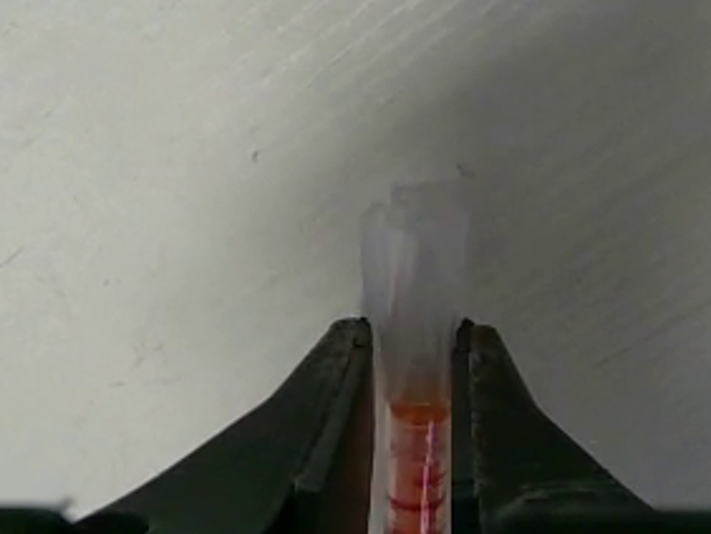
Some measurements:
Tell me the distance from the viewpoint to pixel x=36, y=197.
A. 30.4 centimeters
B. 15.2 centimeters
C. 60.7 centimeters
D. 121.4 centimeters
Answer:
B.
Tell me the distance from the viewpoint to pixel x=394, y=452.
A. 8.6 centimeters
B. 15.9 centimeters
Answer:
B.
Tell me the distance from the viewpoint to pixel x=81, y=396.
A. 17.1 centimeters
B. 7.8 centimeters
Answer:
A.
Tell me the distance from the viewpoint to pixel x=641, y=489.
A. 8.1 centimeters
B. 17.0 centimeters
Answer:
B.
Tell me the distance from the viewpoint to pixel x=530, y=107.
A. 13.7 centimeters
B. 6.6 centimeters
C. 3.2 centimeters
Answer:
A.
Tell me the distance from the viewpoint to pixel x=79, y=46.
A. 13.9 centimeters
B. 26.3 centimeters
Answer:
A.
Distance of pixel x=535, y=288 from the lens?
A. 15.2 centimeters
B. 10.2 centimeters
Answer:
A.
